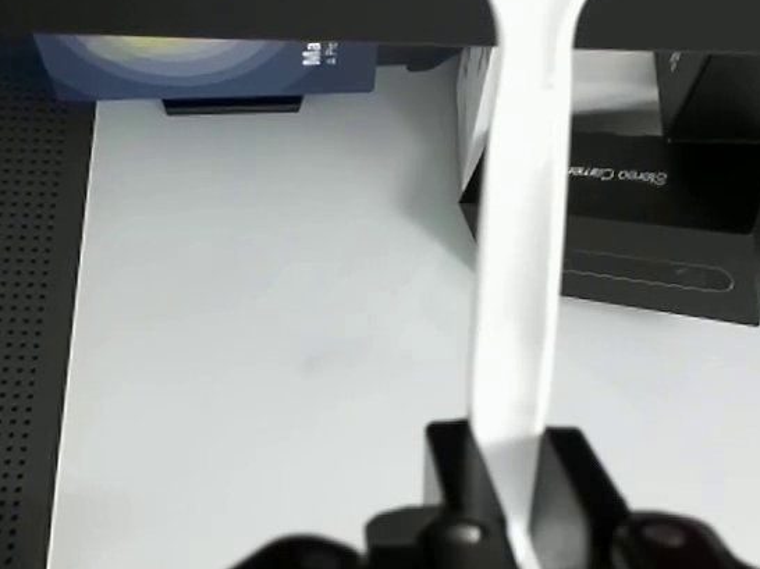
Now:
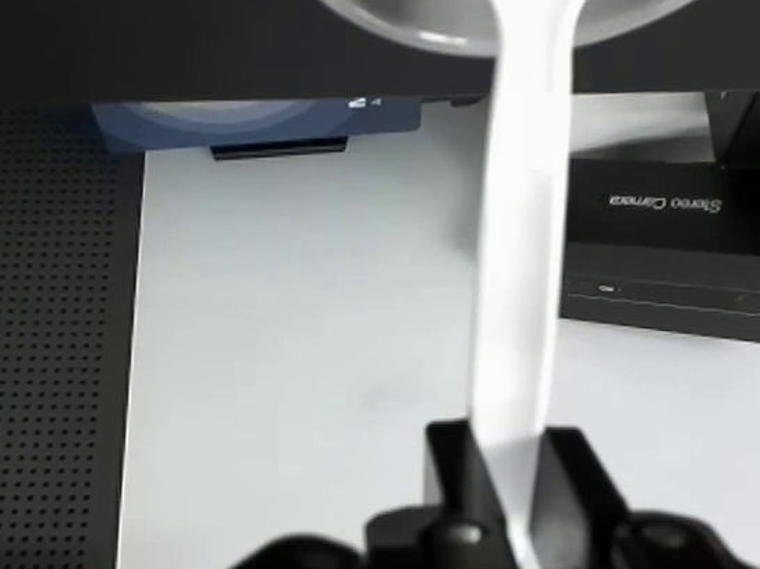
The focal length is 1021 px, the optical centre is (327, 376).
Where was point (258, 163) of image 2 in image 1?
[210, 119]
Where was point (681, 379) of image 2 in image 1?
[622, 351]
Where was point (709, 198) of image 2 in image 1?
[655, 171]
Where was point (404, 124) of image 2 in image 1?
[359, 85]
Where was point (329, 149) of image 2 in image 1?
[283, 108]
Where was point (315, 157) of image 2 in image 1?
[269, 116]
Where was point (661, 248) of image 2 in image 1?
[607, 218]
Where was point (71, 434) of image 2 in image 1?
[11, 385]
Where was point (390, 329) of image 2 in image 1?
[337, 291]
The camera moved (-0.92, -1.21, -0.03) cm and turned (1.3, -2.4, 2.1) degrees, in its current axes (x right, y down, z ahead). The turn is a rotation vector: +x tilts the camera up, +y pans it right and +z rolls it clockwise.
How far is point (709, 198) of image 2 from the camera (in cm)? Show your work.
Same point in image 1: (655, 171)
Lens distortion: small
Without the rotation = (655, 171) rotated by (-1.3, 2.4, -2.1) degrees = (694, 179)
Shift in y = 179 - 198 = -19 px
Pixels from centre = 179 - 376 = -197 px
Depth = (focal length * move down - pixels from centre * move ahead) / shift = (1021 * (-1.21) - (-197) * (-0.03)) / (-19) = (-1235.41 - 5.91) / (-19) = -1241.32 / (-19) = 65.3 cm
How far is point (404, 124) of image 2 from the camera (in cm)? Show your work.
Same point in image 1: (359, 85)
Lens distortion: small
Without the rotation = (359, 85) rotated by (-1.3, 2.4, -2.1) degrees = (391, 108)
Shift in y = 108 - 124 = -16 px
Pixels from centre = 108 - 376 = -268 px
Depth = (focal length * move down - pixels from centre * move ahead) / shift = (1021 * (-1.21) - (-268) * (-0.03)) / (-16) = (-1235.41 - 8.04) / (-16) = -1243.45 / (-16) = 77.7 cm
